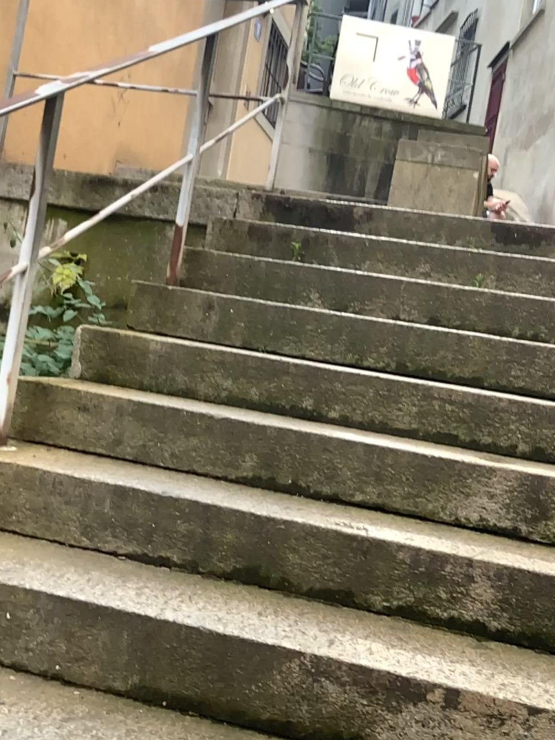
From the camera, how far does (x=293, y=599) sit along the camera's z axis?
1.97 metres

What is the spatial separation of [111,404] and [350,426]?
2.15 ft

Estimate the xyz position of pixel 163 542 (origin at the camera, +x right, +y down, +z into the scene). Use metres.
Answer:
(-0.25, 0.39, 2.08)

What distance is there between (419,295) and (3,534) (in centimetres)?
167

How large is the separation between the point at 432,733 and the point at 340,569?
44cm

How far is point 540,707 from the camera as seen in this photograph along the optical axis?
5.16ft

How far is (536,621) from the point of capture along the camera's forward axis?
1885 millimetres

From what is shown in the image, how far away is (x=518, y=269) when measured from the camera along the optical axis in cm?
342

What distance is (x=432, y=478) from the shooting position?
2.27m

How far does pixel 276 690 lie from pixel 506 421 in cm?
114

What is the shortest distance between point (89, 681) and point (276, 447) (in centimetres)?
80

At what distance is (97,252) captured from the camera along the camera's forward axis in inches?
148

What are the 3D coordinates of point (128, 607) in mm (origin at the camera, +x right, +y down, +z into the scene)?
(-283, 453, 1775)

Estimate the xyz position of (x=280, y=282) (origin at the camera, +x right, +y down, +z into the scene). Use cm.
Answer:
(1, -31, 333)

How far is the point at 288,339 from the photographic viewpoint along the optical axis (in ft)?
9.76

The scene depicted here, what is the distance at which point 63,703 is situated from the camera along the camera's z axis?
1679 mm

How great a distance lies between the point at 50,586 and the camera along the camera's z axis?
5.96ft
